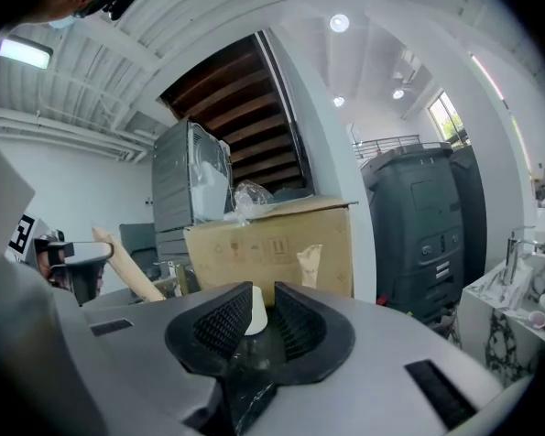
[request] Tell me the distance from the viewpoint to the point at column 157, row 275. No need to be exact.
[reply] 171 cm
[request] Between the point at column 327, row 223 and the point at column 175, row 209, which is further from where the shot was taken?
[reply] the point at column 175, row 209
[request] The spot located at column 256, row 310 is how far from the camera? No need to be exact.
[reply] 27 cm
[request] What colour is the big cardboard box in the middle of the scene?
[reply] Light brown
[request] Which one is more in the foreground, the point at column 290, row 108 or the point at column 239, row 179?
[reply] the point at column 290, row 108
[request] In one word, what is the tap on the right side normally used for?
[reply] Washing
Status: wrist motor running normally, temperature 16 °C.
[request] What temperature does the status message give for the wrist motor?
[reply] 16 °C
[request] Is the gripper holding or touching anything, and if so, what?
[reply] A small white object seems to be between its fingers
